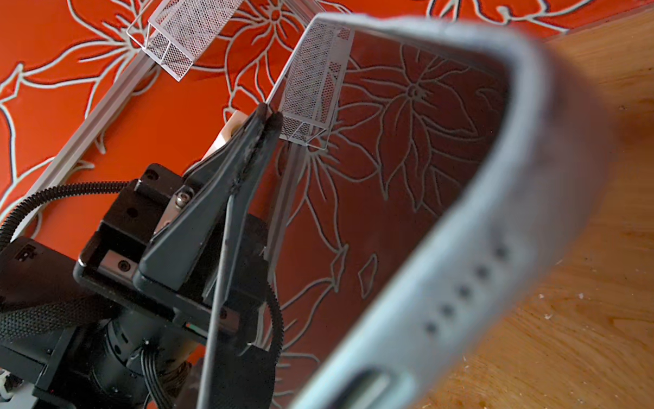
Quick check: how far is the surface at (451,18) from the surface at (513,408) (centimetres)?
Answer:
Around 52.0 cm.
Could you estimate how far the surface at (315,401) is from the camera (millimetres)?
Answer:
I'd estimate 66 mm.
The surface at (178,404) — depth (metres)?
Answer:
Approximately 0.075 m.
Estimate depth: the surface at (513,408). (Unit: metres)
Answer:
About 0.329 m from the camera.
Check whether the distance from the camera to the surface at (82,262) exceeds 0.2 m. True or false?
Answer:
false
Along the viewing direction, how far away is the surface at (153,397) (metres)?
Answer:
0.188 m or so.
